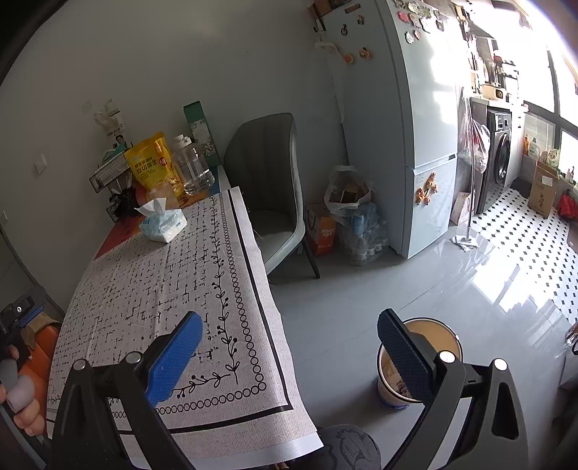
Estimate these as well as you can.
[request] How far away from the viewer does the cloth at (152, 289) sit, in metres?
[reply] approximately 0.402 metres
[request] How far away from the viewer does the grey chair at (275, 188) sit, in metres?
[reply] approximately 0.989 metres
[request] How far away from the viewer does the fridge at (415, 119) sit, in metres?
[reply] approximately 0.699 metres
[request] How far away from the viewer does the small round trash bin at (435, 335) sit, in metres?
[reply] approximately 0.499 metres
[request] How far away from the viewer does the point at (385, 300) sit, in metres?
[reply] approximately 1.046 metres
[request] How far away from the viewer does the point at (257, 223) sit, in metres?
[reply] approximately 1.049 metres
